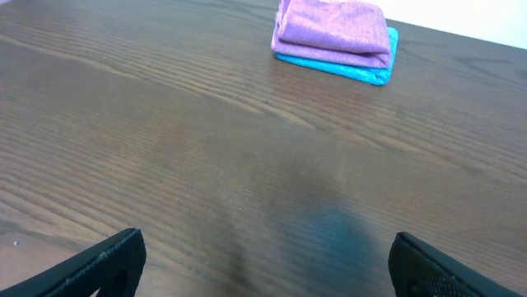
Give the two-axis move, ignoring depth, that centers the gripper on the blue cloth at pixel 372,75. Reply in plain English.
Lining the jaws up with the blue cloth at pixel 372,75 requires a translation of 141 millimetres right and 5 millimetres up.
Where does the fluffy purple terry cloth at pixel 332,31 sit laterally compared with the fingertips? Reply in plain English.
Compared with the fingertips, the fluffy purple terry cloth at pixel 332,31 sits off to the side by 83 millimetres right.
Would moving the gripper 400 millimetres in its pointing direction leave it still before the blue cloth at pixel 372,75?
No.
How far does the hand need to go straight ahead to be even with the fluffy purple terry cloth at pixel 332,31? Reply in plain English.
Projected onto the approach axis, the distance from the fingertips to the fluffy purple terry cloth at pixel 332,31 comes to 294 millimetres.
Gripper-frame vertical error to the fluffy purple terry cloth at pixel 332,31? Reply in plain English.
For the arm to point straight at the fluffy purple terry cloth at pixel 332,31, its up/down shift in the end effector's frame is 57 millimetres up.
